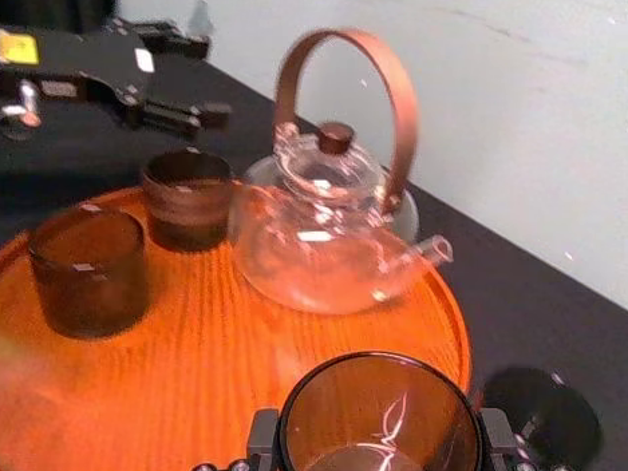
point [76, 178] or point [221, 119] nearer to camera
point [221, 119]
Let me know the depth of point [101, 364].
329 millimeters
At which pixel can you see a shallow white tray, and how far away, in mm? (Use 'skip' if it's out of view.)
skip
